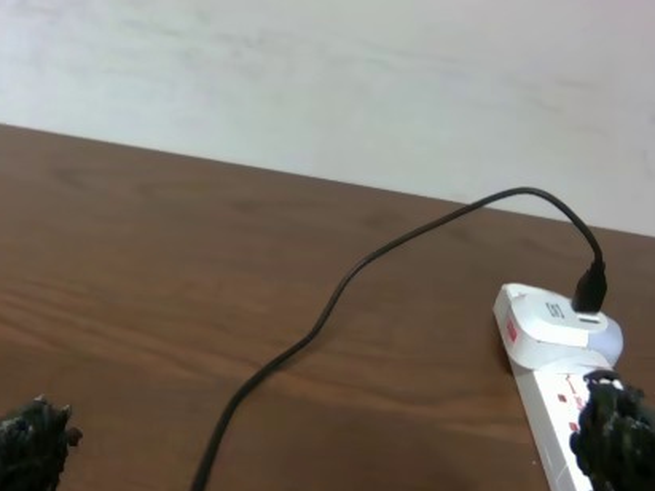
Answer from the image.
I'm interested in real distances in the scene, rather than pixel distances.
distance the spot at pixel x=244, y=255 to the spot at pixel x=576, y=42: 392 millimetres.
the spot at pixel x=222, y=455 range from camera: 277 millimetres.
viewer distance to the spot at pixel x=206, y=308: 383 millimetres.
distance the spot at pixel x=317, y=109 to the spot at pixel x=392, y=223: 157 millimetres.
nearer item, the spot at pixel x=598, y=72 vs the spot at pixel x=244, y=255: The spot at pixel x=244, y=255.
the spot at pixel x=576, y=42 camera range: 528 millimetres.
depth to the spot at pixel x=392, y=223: 546 millimetres.
